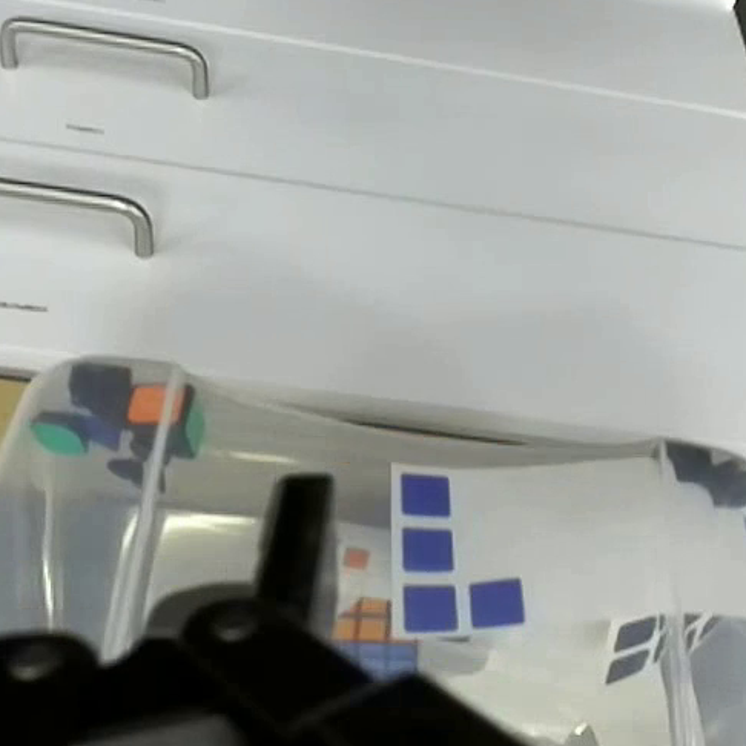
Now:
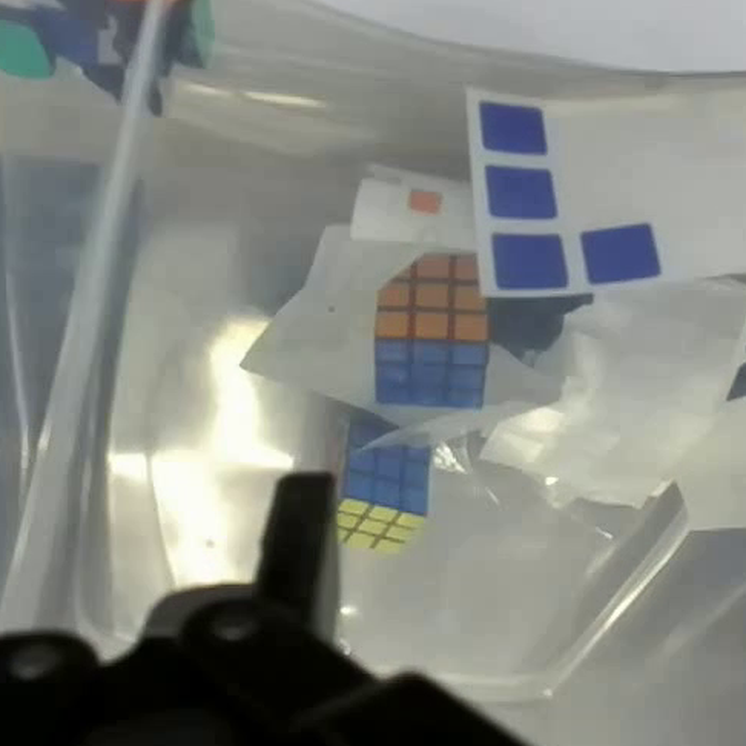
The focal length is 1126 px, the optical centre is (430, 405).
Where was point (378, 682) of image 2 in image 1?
on the gripper
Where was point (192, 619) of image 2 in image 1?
on the gripper
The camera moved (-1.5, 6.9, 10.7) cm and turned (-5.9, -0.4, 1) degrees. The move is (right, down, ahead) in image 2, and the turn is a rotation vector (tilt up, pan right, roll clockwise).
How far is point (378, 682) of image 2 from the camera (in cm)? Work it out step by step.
Match in image 1: it moves with the camera, so can't triangulate
Depth ≈ 10.0 cm
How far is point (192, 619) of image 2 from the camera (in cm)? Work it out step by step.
Match in image 1: it moves with the camera, so can't triangulate
Depth ≈ 11.5 cm
